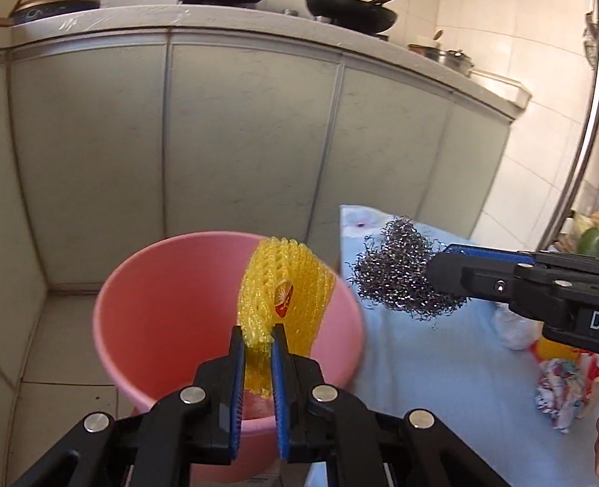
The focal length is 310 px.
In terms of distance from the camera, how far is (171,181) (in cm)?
68.1

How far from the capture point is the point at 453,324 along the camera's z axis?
0.976 ft

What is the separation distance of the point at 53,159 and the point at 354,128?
74.5cm

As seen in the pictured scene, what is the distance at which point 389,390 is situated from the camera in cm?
20.5

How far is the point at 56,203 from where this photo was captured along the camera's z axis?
1.932 ft

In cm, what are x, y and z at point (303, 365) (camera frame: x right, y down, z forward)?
(0.2, 3.9, 9.6)

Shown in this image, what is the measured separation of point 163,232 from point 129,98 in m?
0.351

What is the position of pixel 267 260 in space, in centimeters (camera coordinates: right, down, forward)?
(-1.5, 0.8, 14.8)

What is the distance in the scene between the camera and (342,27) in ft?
2.664

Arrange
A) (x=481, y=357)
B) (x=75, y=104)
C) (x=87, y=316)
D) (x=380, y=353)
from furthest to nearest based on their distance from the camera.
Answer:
(x=87, y=316) > (x=75, y=104) > (x=481, y=357) > (x=380, y=353)

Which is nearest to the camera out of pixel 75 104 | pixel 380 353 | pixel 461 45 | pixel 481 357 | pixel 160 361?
pixel 380 353

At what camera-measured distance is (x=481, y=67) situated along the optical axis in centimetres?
100.8

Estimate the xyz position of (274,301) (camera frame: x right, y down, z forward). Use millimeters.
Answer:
(-10, 24, 127)

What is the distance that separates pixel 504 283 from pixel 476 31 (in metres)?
1.468

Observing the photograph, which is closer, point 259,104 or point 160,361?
point 160,361

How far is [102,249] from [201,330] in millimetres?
526

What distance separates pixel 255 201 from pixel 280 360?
2.364 ft

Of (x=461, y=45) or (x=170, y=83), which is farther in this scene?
(x=461, y=45)

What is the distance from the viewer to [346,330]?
259 millimetres

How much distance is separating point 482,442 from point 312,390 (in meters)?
0.213

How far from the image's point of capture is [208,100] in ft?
2.000

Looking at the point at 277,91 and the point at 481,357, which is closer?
the point at 481,357

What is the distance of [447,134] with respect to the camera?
2.861 feet
